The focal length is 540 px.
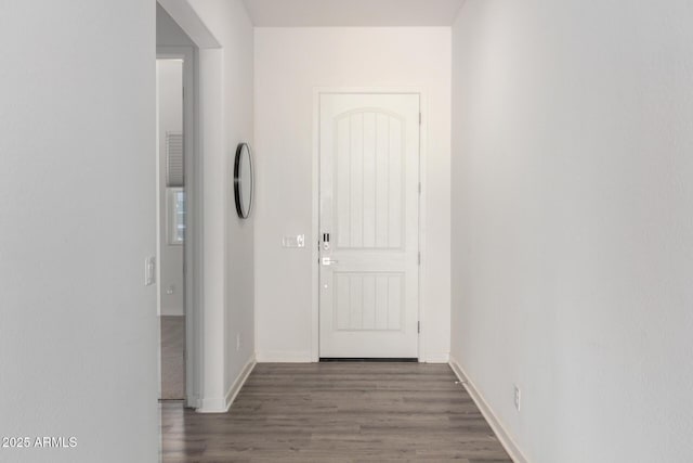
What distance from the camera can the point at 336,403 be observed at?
3.60 meters

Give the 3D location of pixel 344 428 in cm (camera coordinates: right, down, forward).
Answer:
(-1, 117, 318)

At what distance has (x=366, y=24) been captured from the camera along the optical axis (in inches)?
177

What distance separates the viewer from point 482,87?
11.7 feet

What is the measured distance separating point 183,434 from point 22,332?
6.79ft

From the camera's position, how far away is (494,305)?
3234 millimetres

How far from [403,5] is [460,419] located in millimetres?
2967

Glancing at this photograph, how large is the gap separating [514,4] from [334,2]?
5.26 feet

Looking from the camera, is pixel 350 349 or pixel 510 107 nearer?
pixel 510 107

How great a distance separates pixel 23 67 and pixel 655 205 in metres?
1.68

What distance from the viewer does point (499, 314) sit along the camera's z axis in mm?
3115

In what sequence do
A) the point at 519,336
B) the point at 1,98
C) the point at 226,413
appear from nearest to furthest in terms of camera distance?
the point at 1,98, the point at 519,336, the point at 226,413

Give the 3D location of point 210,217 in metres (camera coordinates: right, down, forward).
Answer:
(-0.88, -0.09, 3.48)

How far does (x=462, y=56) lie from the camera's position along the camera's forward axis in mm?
4160

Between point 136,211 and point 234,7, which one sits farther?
point 234,7

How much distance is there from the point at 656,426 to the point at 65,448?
5.36ft

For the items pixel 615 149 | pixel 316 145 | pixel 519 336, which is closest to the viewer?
pixel 615 149

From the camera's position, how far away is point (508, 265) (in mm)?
2939

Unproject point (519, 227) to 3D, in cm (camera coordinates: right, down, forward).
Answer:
(88, -2, 274)

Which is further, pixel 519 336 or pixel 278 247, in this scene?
pixel 278 247

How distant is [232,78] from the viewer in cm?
376

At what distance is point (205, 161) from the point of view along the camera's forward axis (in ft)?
11.4

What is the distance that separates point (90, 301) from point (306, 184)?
312cm
